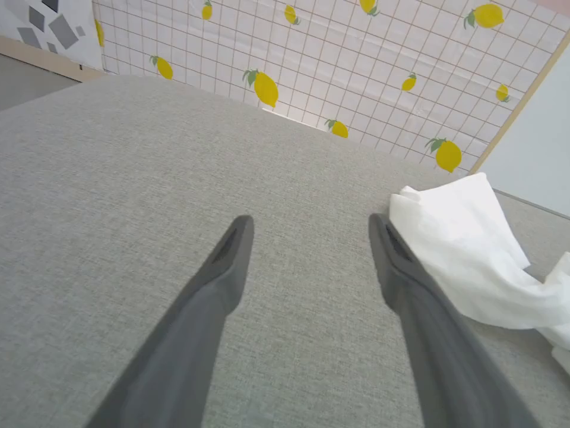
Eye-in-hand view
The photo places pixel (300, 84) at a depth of 831 mm.
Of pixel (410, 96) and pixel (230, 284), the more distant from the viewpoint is pixel (410, 96).
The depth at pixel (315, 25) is 727 mm.
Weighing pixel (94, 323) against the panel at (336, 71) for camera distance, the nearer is pixel (94, 323).
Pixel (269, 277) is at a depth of 190 mm.
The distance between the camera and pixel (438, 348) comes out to 60 mm.
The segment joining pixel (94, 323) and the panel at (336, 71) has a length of 814 mm.
